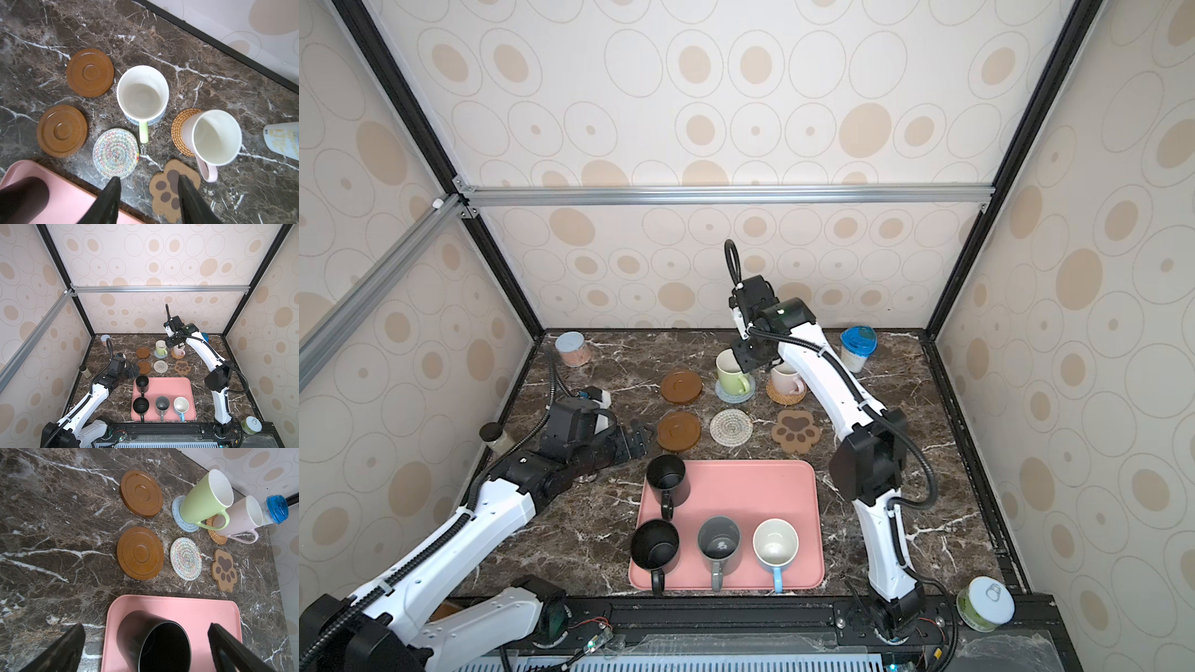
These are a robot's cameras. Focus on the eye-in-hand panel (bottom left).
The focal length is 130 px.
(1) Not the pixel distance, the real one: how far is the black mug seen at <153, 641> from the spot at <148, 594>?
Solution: 0.082m
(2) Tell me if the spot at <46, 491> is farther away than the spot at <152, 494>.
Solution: no
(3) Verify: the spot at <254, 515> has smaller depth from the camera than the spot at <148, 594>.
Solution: no
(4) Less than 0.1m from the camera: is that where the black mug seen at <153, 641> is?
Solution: no
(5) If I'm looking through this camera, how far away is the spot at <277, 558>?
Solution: 0.644m
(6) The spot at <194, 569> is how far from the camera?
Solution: 0.333m
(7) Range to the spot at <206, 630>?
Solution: 0.319m
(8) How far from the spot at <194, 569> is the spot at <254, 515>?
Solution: 0.216m
